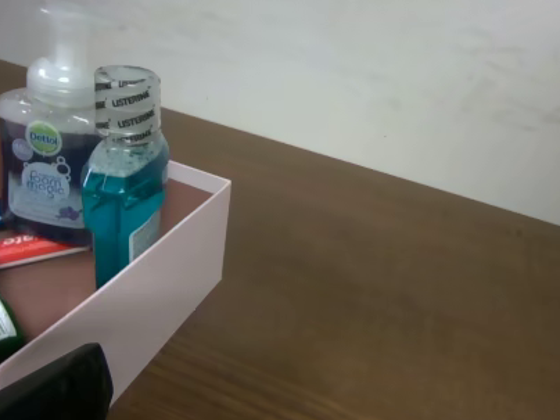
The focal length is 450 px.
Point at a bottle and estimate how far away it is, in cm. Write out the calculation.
Pixel: (126, 168)
Edges: (83, 174), (164, 181)
Apparent size = sqrt((164 - 83)^2 + (181 - 174)^2) = 81 px
True size ≈ 4.2 cm
Distance = focal length * true size / apparent size = 450 * 4.2 / 81 = 23.3 cm
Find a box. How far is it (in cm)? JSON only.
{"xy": [126, 316], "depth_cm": 24.0}
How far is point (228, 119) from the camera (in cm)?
66.7
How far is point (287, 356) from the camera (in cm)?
31.7
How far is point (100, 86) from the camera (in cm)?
21.7
